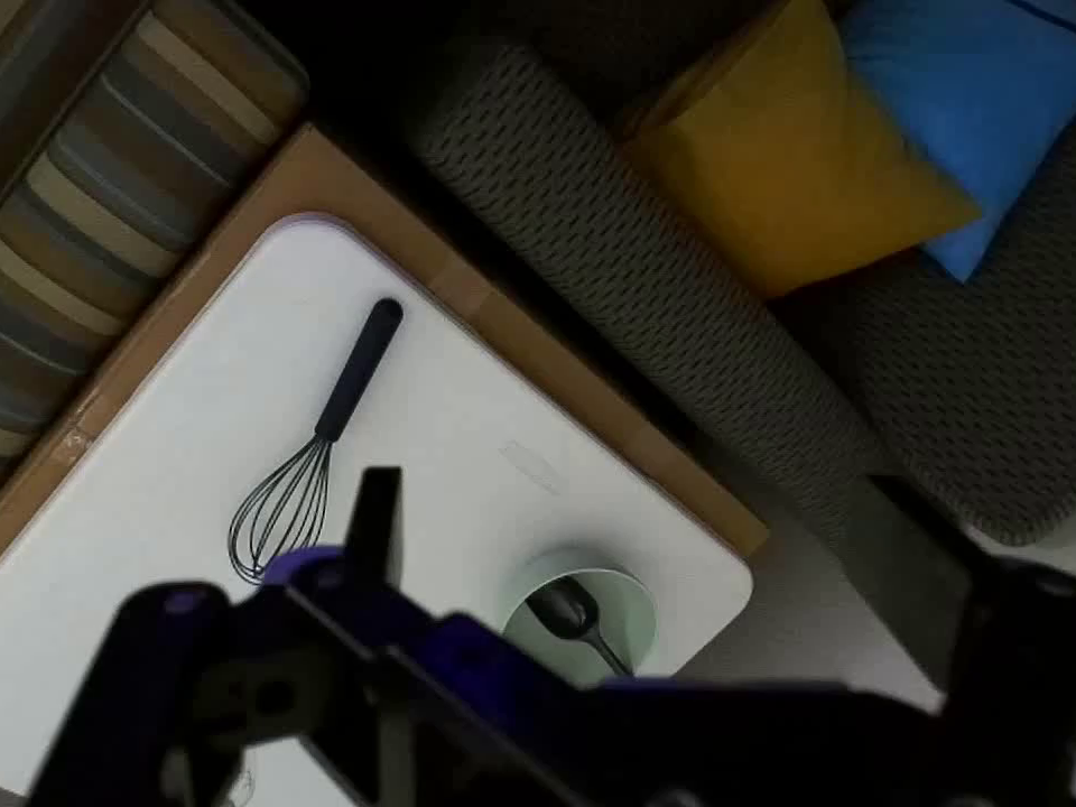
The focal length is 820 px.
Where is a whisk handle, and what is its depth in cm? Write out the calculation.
Position in the image: (382, 321)
Edge pixels: (325, 438), (394, 299)
Size in pixels = sqrt((394 - 325)**2 + (438 - 299)**2) = 155 px
True size ~ 12.8 cm
Depth = focal length * true size / size in pixels = 820 * 12.8 / 155 = 67.7 cm
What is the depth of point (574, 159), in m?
0.640
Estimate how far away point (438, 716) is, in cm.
8.7
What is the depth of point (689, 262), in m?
0.693
